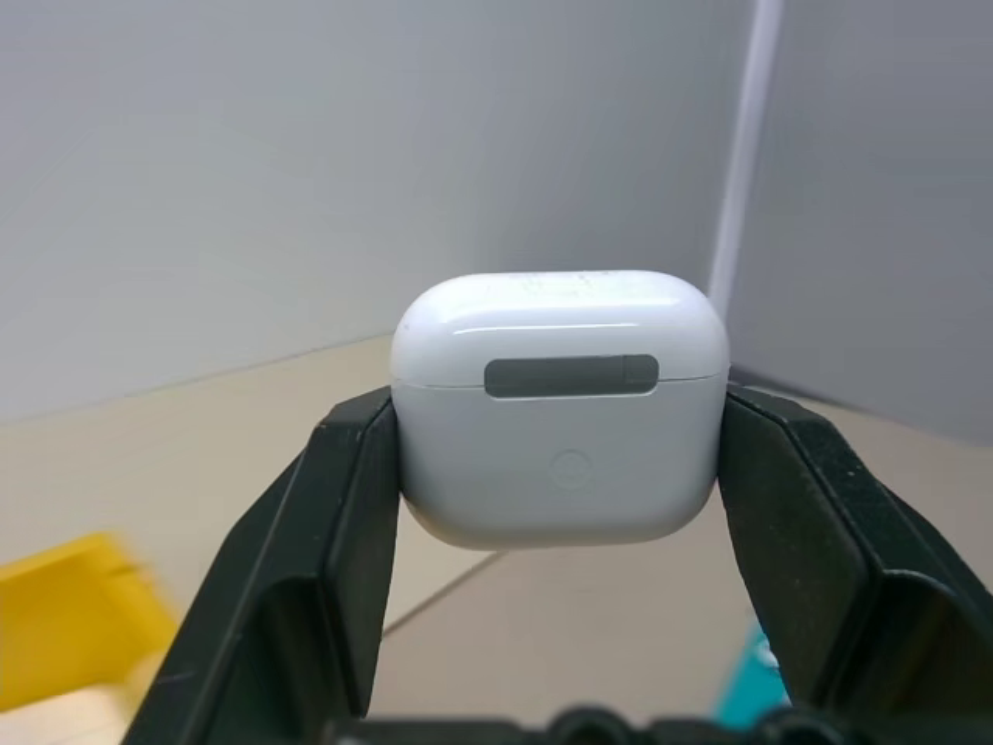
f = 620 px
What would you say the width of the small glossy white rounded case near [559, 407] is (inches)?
About 1.8 in, judging by the image.
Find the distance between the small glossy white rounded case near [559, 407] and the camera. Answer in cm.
About 8.6 cm.
